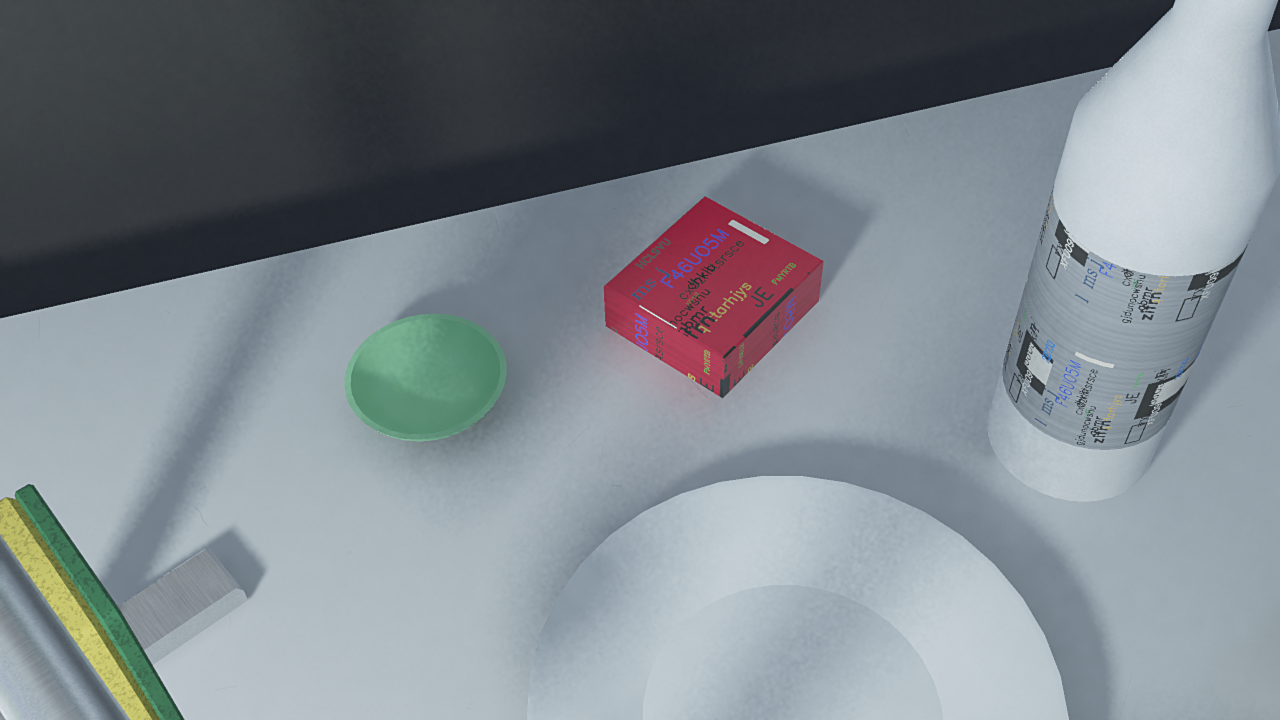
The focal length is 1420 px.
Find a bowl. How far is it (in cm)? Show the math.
Location: (425, 377)
Edges: (345, 377), (505, 377)
Size in the image = 505 - 345 = 160 px
True size ≈ 7.6 cm
Depth = focal length * true size / size in the image = 1420 * 7.6 / 160 = 67.5 cm
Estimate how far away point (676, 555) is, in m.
0.617
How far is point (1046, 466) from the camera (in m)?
0.636
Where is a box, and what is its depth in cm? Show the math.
Location: (713, 295)
Edges: (644, 250), (783, 336)
Size in the image = sqrt((783 - 644)^2 + (336 - 250)^2) = 163 px
True size ≈ 8.1 cm
Depth = focal length * true size / size in the image = 1420 * 8.1 / 163 = 70.6 cm
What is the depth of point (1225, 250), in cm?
52.6
